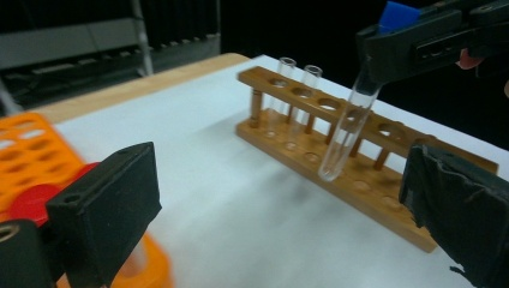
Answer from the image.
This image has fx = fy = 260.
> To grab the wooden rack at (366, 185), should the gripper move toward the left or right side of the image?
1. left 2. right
2. right
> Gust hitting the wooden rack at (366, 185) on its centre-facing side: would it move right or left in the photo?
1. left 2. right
2. right
